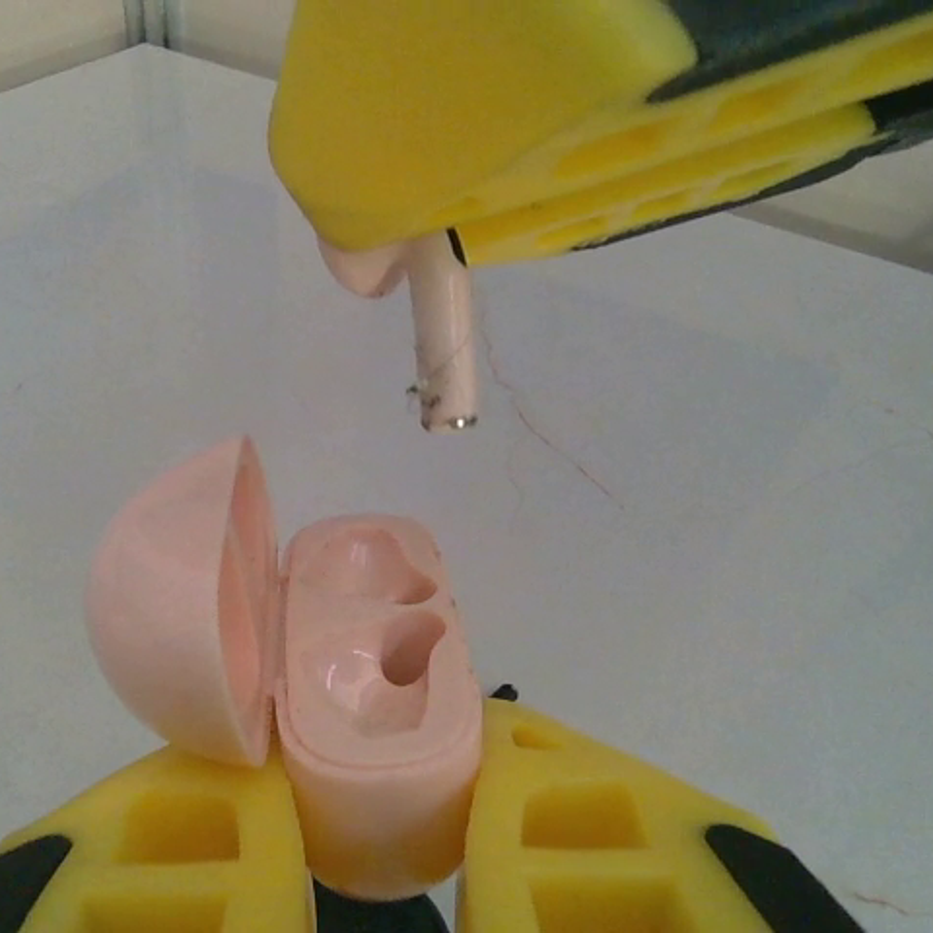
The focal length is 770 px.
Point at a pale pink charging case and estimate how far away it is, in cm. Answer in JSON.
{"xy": [208, 636], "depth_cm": 6.4}
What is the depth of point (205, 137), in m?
0.519
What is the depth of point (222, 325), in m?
0.364
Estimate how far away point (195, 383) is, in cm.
33.1
